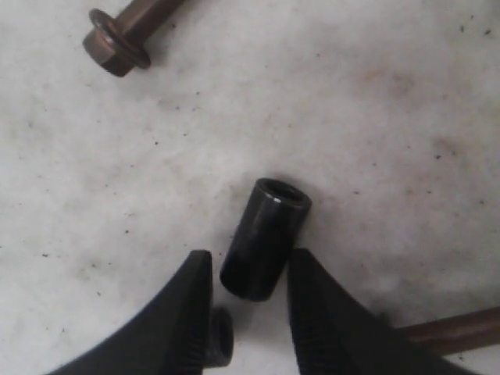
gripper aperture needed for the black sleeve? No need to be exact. 0.02 m
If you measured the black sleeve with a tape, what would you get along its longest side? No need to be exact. 0.04 m
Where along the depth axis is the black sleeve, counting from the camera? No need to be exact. 0.11 m
